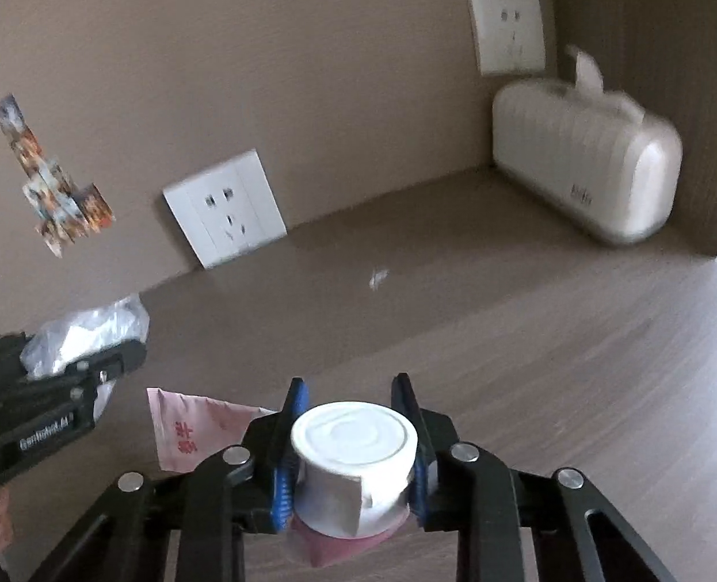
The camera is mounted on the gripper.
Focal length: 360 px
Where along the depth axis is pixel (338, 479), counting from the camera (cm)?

Its depth is about 6.5 centimetres.

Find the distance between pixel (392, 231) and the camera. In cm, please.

28.3 centimetres.

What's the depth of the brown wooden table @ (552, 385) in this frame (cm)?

Looks like 16.0 centimetres.

